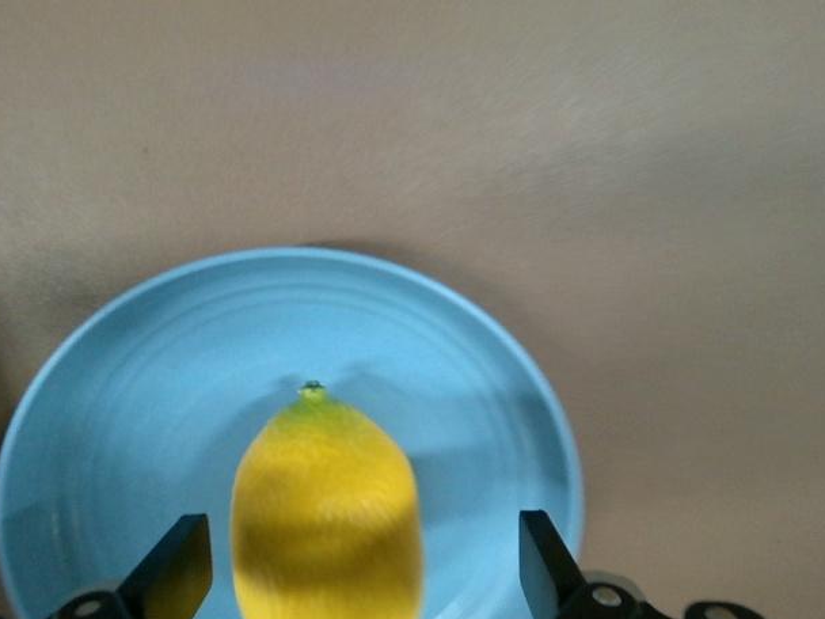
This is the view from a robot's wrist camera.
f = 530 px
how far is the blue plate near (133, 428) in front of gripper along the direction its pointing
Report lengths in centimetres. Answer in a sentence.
That'd be 2.7 cm.
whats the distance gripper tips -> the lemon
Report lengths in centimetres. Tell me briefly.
Estimated at 2.0 cm.
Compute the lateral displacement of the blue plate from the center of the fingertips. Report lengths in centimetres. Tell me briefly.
8.5 cm left to line up with the blue plate.
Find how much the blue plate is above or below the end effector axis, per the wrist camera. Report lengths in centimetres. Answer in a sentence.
Moving 2.1 cm up aligns it.
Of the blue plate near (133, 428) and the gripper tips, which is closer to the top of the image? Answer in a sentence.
The blue plate near (133, 428) is nearer the top of the image than the gripper tips.
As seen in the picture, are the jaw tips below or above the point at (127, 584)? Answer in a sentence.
The jaw tips appear above the point at (127, 584) in the picture.
